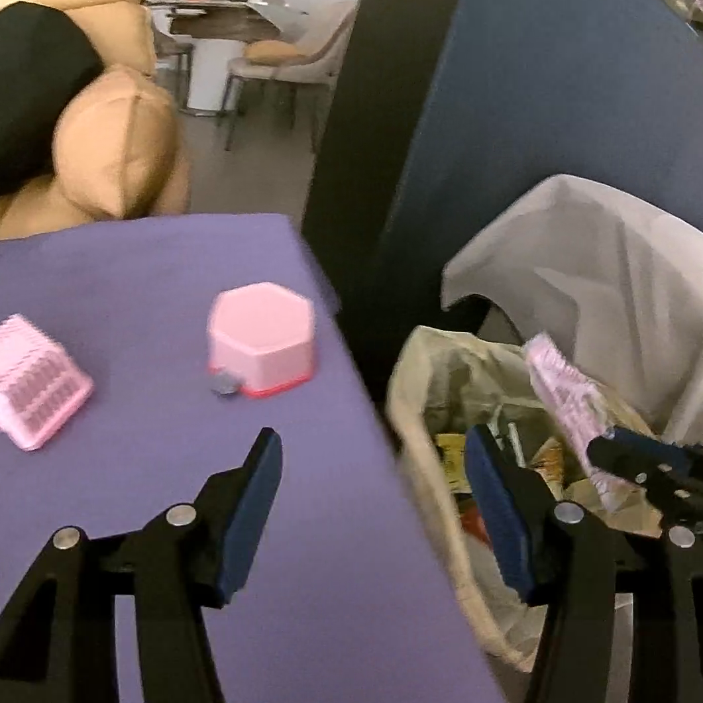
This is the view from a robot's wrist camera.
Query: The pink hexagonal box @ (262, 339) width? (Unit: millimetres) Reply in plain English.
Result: The pink hexagonal box @ (262, 339) is roughly 61 millimetres across.
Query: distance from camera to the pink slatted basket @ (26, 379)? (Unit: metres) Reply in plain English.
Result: From the lens, the pink slatted basket @ (26, 379) is about 0.152 metres away.
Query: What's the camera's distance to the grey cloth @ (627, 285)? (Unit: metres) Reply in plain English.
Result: Along the camera's viewing axis, the grey cloth @ (627, 285) is 0.301 metres out.
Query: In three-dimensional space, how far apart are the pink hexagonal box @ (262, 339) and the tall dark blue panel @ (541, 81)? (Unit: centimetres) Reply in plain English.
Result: The tall dark blue panel @ (541, 81) lies at a distance from the pink hexagonal box @ (262, 339) of about 35.4 centimetres.
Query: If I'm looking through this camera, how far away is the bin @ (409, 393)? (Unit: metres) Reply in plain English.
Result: In this image, the depth of the bin @ (409, 393) is roughly 0.266 metres.
